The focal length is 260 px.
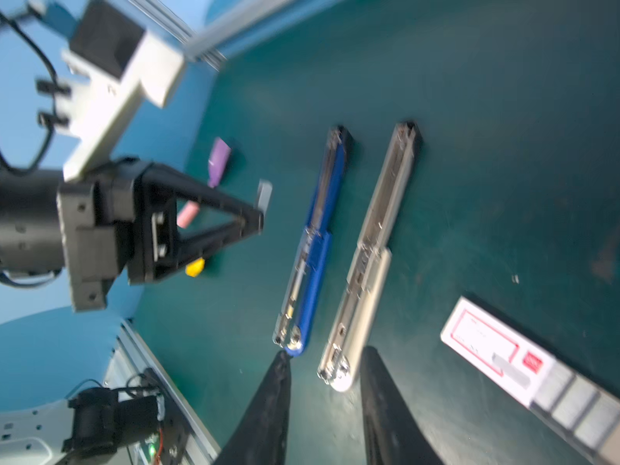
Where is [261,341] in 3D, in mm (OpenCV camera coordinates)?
(-68, 144, 389)

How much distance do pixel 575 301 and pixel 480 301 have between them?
6.2cm

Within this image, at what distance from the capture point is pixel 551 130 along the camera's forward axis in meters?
0.217

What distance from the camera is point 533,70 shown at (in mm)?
233

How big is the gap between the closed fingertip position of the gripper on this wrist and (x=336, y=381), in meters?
0.222

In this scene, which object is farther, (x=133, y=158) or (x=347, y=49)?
(x=347, y=49)

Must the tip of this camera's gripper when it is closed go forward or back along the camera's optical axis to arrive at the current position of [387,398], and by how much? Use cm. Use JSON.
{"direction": "back", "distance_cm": 2.6}

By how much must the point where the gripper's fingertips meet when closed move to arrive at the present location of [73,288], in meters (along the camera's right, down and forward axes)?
(-0.119, -0.018, 0.037)

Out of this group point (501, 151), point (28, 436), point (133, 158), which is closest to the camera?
point (133, 158)

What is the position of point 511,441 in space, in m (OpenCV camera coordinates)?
(0.152, 0.147, 0.201)

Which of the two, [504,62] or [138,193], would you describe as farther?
[504,62]

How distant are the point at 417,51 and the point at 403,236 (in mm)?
231

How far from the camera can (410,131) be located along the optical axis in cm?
27.5

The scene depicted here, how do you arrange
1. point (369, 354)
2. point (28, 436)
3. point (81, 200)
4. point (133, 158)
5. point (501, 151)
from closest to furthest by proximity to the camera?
point (369, 354)
point (81, 200)
point (133, 158)
point (501, 151)
point (28, 436)

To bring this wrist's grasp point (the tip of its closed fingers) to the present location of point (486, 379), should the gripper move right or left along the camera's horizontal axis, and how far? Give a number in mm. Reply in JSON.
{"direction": "right", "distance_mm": 142}

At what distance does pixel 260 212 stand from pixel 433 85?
0.261m

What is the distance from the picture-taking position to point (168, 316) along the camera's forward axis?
0.579 m

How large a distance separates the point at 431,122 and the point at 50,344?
34.38 inches

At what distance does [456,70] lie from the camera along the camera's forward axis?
11.12 inches

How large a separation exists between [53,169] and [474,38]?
1.288ft

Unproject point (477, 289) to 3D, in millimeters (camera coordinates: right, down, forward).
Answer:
(151, 47, 231)

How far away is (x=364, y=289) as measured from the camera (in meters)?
0.275

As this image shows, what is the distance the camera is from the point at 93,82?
0.129 meters

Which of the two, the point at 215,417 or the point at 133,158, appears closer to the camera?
the point at 133,158

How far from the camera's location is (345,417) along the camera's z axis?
0.944ft

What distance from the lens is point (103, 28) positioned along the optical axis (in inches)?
4.86

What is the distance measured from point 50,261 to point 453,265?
0.296 m
